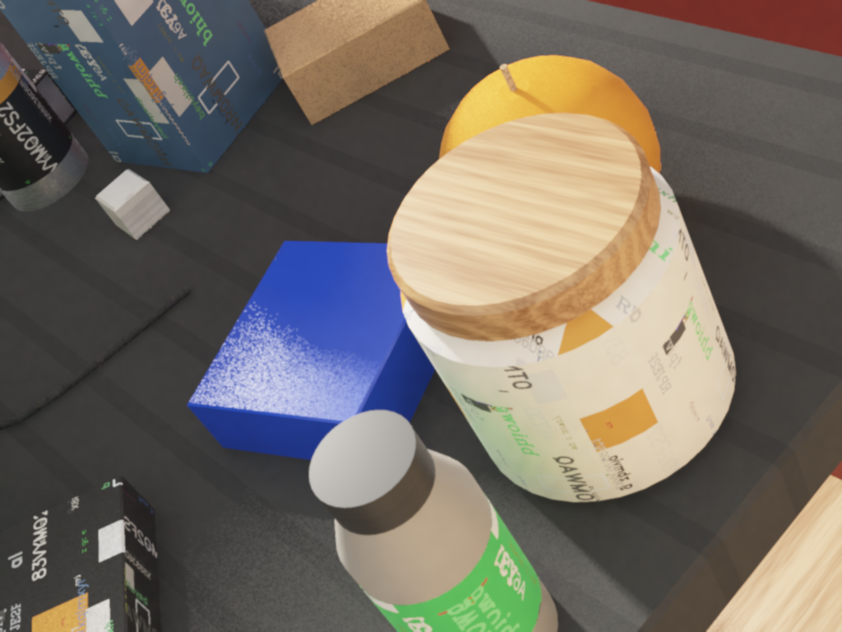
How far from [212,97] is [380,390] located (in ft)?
0.763

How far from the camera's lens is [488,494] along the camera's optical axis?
429mm

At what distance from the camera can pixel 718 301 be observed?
44.4 centimetres

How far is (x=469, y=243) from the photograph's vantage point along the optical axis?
1.209 ft

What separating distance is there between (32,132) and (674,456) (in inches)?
15.41

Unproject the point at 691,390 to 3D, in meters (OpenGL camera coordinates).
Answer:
(0.080, -0.022, -0.385)

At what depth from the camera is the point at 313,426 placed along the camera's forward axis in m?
0.448

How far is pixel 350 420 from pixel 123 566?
0.141 metres

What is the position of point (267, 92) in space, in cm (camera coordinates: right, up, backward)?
(-7.6, 11.1, -64.8)

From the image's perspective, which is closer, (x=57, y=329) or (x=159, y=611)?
(x=159, y=611)

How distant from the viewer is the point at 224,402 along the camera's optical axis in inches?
18.42

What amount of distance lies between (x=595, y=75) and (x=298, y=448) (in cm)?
16.7

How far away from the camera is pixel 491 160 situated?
0.389m

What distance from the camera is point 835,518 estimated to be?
1133mm

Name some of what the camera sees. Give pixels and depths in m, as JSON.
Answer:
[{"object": "cube", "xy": [132, 204], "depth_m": 0.603}, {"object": "jar", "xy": [564, 306], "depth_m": 0.347}]

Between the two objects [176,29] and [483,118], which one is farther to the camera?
[176,29]

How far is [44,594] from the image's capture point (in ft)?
1.467

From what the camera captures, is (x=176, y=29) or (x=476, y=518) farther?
(x=176, y=29)
